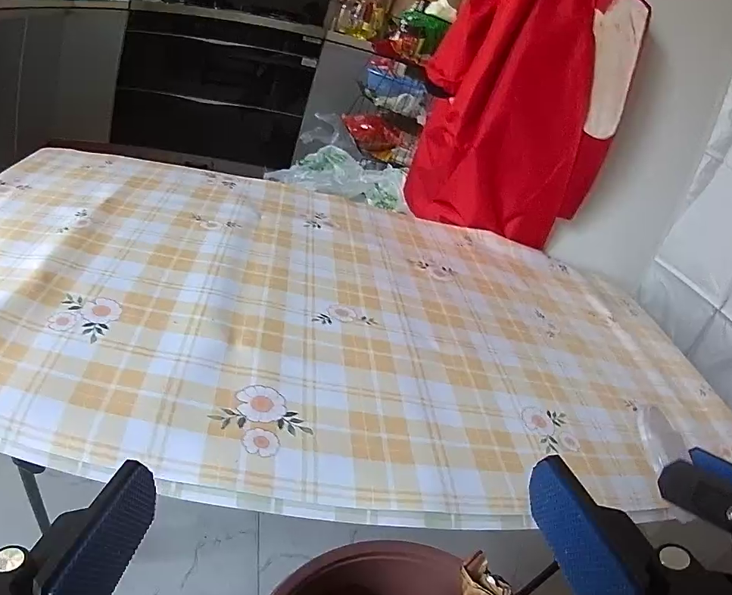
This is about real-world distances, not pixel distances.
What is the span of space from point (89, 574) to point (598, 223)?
99.2cm

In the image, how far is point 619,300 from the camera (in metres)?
0.836

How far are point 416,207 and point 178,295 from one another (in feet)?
2.549

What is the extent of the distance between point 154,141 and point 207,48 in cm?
51.2

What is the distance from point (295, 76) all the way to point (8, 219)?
1.726 m

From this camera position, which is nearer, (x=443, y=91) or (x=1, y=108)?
(x=443, y=91)

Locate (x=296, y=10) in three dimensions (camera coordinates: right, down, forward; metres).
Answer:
(-0.340, -1.511, 2.096)

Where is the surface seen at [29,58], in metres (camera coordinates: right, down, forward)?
(-1.337, -1.009, 1.342)

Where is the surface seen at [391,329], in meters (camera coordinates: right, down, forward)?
(0.027, 0.033, 0.484)

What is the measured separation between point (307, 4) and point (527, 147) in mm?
1934

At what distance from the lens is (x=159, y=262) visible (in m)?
0.460

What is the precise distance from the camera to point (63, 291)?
369 mm

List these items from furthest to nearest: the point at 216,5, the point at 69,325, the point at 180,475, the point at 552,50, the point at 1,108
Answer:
the point at 216,5 → the point at 1,108 → the point at 552,50 → the point at 69,325 → the point at 180,475

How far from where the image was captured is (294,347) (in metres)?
0.411

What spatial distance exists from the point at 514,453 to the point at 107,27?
2222mm

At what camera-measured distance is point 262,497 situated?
27.3 cm

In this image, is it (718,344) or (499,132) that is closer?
(499,132)

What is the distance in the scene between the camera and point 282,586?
0.314m

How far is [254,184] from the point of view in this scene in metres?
0.741

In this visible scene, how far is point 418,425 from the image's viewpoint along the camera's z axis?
0.375m

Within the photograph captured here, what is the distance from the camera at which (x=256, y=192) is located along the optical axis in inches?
27.90

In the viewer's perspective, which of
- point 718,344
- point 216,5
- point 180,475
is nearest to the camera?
point 180,475

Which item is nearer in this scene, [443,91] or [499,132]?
[499,132]
